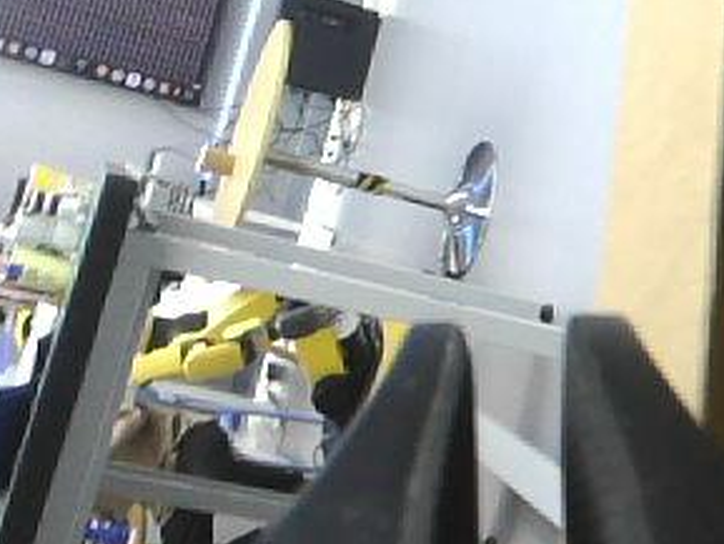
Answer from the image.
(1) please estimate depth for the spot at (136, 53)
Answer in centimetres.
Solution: 393.1 cm
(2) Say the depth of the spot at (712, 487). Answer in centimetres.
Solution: 8.6 cm
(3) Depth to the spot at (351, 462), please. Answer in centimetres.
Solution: 9.3 cm
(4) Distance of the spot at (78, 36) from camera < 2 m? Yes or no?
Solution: no
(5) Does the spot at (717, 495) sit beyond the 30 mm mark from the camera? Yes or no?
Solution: yes
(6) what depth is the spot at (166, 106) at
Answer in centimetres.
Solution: 399.3 cm
